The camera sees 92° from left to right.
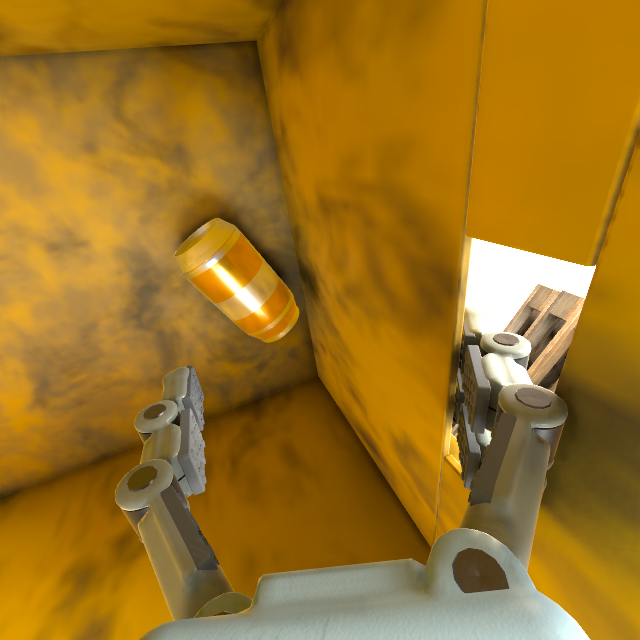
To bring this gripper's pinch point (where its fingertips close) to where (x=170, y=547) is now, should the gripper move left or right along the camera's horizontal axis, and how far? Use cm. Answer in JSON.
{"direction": "left", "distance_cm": 3.6}

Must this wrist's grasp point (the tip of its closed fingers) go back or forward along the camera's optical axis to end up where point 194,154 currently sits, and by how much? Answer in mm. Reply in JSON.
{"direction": "forward", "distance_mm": 74}

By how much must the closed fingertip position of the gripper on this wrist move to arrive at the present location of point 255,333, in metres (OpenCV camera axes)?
(-0.054, -0.011, 0.102)

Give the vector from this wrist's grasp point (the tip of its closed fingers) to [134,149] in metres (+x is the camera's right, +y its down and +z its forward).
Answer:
(-0.126, -0.135, 0.060)

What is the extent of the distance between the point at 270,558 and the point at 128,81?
0.32m

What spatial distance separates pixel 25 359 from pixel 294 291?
216mm

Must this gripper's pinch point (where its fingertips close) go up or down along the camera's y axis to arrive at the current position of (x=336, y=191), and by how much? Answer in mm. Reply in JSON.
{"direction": "up", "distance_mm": 89}

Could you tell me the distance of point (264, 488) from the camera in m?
0.24

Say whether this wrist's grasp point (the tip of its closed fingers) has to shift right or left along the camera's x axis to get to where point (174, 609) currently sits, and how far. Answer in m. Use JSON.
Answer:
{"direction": "left", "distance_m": 0.032}

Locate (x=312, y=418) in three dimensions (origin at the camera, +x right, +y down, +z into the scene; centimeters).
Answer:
(-0.7, 9.6, 29.8)

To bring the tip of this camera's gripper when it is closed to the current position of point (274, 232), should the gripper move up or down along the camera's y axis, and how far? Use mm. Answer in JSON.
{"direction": "up", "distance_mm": 97}

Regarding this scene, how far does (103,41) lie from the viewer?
168mm

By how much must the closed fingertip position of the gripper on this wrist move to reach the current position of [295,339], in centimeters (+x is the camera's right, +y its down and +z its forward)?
(-2.8, -0.1, 17.4)

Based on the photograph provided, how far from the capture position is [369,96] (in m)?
0.11

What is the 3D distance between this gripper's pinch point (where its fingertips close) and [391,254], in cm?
5.9

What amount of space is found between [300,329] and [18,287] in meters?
0.22

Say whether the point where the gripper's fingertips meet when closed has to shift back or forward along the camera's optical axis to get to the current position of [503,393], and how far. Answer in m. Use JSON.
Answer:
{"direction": "back", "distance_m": 0.062}

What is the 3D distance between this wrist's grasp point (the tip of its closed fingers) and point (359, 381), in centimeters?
8.5

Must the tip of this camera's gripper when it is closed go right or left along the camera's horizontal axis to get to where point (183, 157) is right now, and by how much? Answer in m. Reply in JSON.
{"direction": "left", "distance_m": 0.099}

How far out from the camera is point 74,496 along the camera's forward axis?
0.26 m
